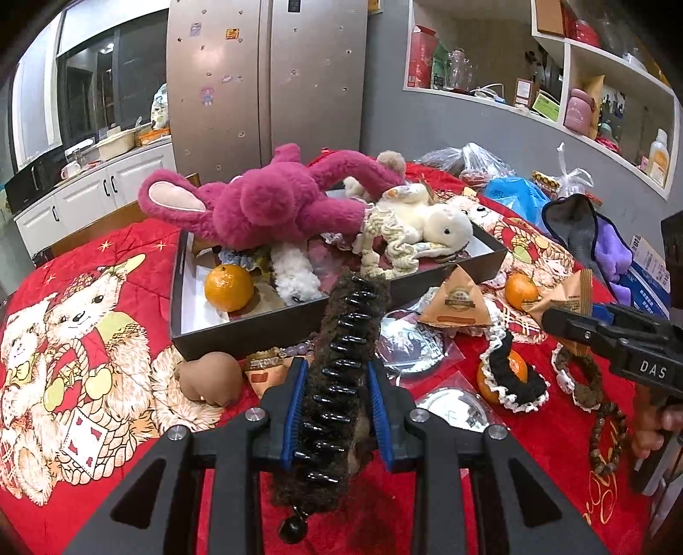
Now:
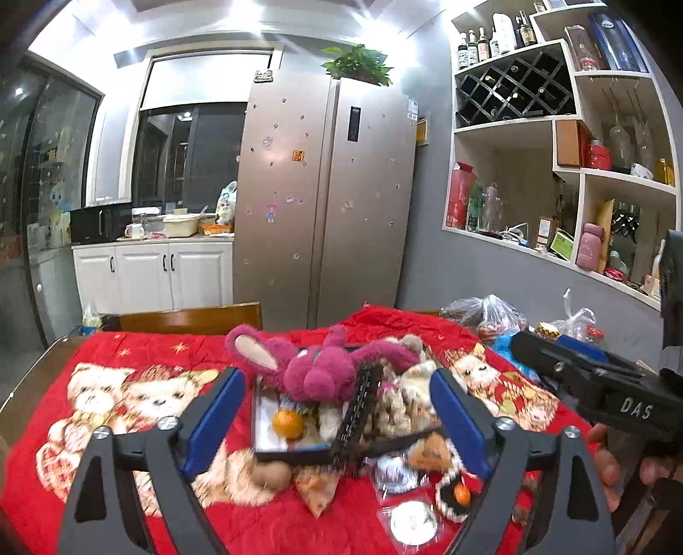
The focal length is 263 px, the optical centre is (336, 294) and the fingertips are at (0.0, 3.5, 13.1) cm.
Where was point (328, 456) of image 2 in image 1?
[295, 324]
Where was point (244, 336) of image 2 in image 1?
[161, 182]
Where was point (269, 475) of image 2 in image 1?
[197, 377]
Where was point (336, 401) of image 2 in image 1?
[295, 232]
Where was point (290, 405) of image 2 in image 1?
[231, 262]
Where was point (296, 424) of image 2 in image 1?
[238, 284]
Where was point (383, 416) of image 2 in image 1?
[370, 256]
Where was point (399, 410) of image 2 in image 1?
[395, 233]
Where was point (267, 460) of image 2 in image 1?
[199, 354]
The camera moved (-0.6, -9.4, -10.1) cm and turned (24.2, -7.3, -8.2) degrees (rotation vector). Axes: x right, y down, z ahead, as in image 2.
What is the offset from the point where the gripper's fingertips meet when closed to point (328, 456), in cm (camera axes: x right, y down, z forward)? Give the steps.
Match in image 1: (295, 324)
Lens distortion: large, but it mostly cancels out here
Corrected for the turn = (295, 324) rotated by (-24.2, 7.3, 8.2) degrees = (313, 444)
Disparity in x = 313 - 328 = -15 px
Pixels from centre = 313 - 336 = -23 px
Depth = (focal length * move right - pixels from centre * move ahead) / disparity = (263 * (-0.6) - (-23) * (-10.1)) / (-15) = (-157.8 - 232.3) / (-15) = -390.1 / (-15) = 26.0 cm
Right of the camera: about -0.9 cm
Down from the camera: about 18.6 cm
From the fingertips = (right, down, depth) - fingertips = (-0.9, 18.6, 26.0) - (0.0, 3.5, 13.1) = (-0.9, 15.1, 12.9) cm
Between the fingers? no
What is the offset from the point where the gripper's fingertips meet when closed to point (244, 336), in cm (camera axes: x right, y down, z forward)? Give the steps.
Match in image 1: (161, 182)
Lens distortion: too large to triangulate
Depth: about 34.2 cm
Right of the camera: about -12.5 cm
Down from the camera: about 5.7 cm
From the fingertips = (right, down, depth) - fingertips = (-12.5, 5.7, 34.2) - (0.0, 3.5, 13.1) = (-12.5, 2.2, 21.1) cm
Between the fingers? no
